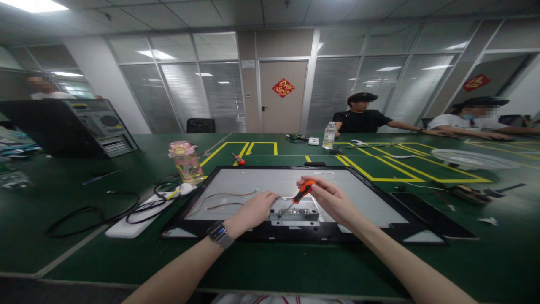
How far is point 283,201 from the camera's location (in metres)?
0.366

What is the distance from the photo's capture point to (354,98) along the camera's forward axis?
1.481m

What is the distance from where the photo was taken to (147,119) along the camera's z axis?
11.643 ft

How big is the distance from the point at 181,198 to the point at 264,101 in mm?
3063

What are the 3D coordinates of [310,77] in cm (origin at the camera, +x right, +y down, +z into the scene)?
(88.6, -185.5, 261.5)

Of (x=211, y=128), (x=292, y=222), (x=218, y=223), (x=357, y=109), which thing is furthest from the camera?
(x=211, y=128)

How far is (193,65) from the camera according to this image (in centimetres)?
256.3

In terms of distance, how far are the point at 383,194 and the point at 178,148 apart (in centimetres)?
68.5

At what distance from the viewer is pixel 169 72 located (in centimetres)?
274.5

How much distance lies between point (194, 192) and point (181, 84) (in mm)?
3692

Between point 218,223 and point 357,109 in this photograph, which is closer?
point 218,223

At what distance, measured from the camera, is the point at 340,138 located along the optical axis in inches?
44.56

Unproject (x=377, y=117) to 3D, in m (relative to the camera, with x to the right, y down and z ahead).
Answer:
(1.301, -0.455, 1.516)

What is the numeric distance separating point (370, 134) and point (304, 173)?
1.344m

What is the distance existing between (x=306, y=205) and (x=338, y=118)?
1.539 m

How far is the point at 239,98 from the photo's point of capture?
9.646 feet

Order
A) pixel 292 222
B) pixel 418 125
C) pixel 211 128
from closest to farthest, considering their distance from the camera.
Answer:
pixel 292 222
pixel 211 128
pixel 418 125

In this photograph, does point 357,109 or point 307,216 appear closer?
point 307,216

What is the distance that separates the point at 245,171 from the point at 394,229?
48.3 centimetres

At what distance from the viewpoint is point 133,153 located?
95.1 centimetres

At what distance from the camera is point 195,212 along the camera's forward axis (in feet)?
1.171

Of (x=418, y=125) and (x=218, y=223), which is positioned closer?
(x=218, y=223)

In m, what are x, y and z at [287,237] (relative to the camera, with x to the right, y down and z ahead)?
(0.046, 0.262, 0.282)
